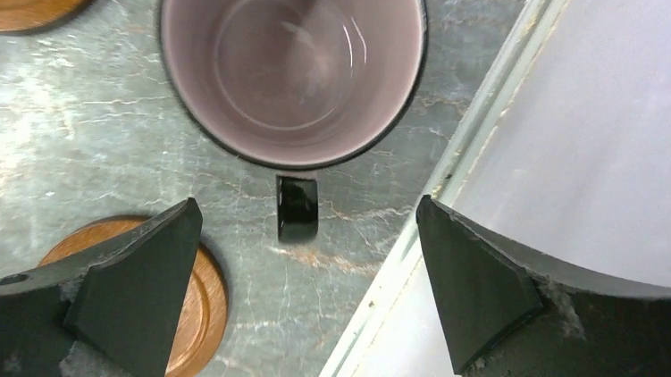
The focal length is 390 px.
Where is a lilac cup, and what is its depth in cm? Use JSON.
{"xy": [293, 46], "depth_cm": 20.9}
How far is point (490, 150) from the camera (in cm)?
26.8
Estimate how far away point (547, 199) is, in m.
0.218
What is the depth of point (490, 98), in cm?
26.1
